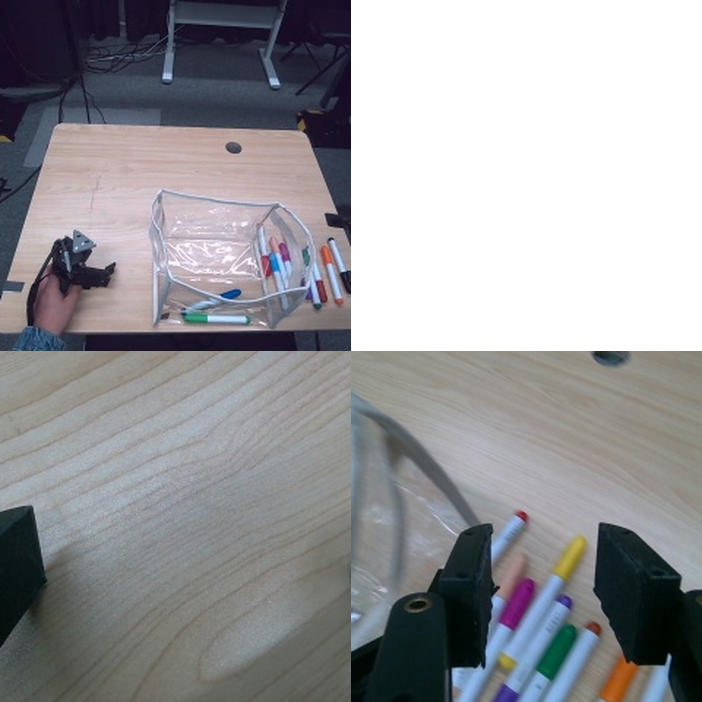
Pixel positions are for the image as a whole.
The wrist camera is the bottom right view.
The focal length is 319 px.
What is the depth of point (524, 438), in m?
0.373
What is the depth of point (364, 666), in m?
0.063
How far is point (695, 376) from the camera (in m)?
0.397
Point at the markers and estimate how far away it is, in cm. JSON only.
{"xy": [569, 555], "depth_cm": 29.5}
